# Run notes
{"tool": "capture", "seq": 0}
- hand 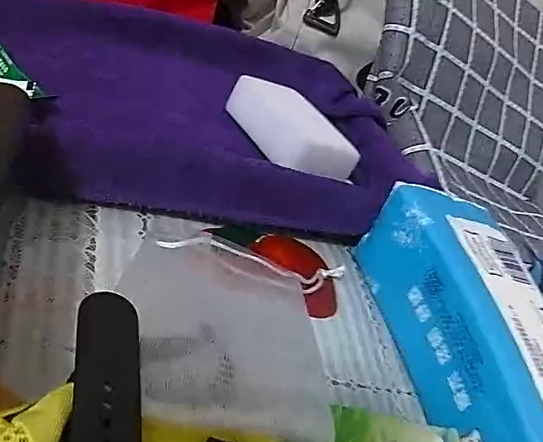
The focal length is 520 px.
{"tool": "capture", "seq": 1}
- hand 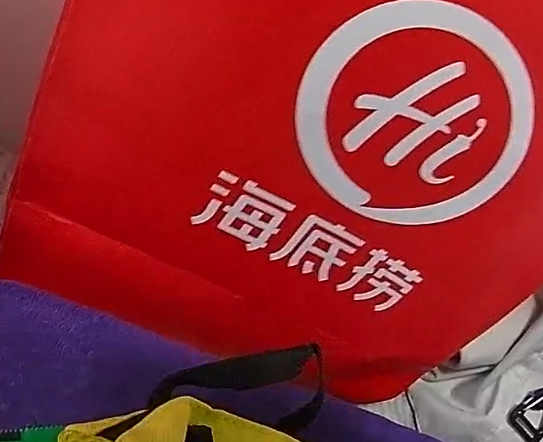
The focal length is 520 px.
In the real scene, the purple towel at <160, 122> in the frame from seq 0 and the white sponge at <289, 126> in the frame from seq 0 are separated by 7.8 centimeters, point to point.
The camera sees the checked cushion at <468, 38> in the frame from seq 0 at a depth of 42.9 centimeters.
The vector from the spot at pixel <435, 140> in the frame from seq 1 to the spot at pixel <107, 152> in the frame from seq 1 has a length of 11.1 centimeters.
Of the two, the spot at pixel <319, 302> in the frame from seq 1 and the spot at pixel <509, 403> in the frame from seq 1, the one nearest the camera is the spot at pixel <319, 302> in the frame from seq 1.
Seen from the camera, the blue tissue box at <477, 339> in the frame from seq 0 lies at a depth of 21.1 centimeters.
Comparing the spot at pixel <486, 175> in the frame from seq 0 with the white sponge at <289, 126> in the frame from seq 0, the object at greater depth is the spot at pixel <486, 175> in the frame from seq 0.
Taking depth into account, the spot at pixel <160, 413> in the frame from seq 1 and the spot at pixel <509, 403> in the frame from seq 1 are 25.1 centimeters apart.
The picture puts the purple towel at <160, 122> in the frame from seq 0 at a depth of 30.9 centimeters.
